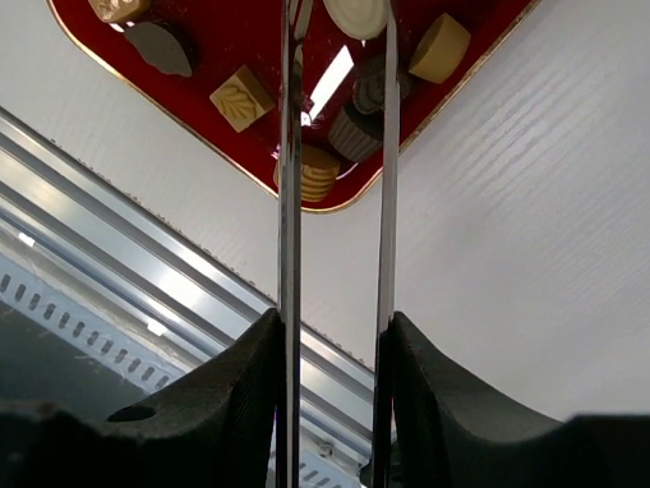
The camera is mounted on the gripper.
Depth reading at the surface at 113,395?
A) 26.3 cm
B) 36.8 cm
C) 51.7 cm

B

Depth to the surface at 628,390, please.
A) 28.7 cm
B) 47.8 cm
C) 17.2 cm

A

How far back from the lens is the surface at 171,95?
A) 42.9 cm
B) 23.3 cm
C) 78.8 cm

B

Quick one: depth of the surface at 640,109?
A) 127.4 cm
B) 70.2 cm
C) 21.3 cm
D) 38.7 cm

C

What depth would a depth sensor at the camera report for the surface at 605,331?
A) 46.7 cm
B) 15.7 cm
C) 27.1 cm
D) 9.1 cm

C

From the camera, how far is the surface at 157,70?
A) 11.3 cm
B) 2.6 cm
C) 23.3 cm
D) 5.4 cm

C

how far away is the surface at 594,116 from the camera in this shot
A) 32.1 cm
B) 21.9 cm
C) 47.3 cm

B

